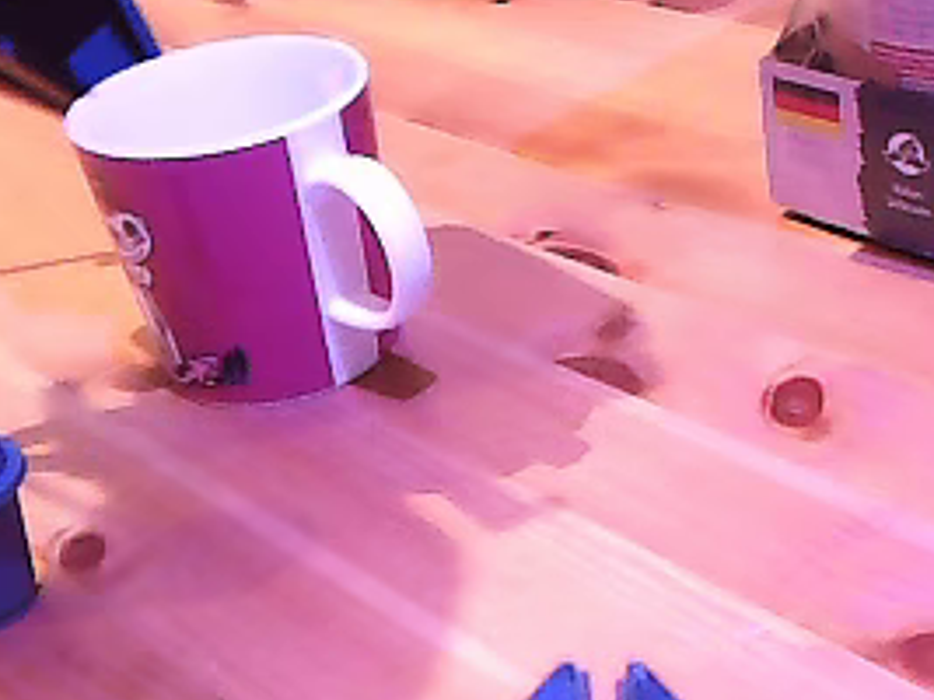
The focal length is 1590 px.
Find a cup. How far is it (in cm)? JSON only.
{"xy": [243, 211], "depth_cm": 42.7}
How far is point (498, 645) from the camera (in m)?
0.364
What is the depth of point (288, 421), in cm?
45.8
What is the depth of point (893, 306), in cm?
46.7
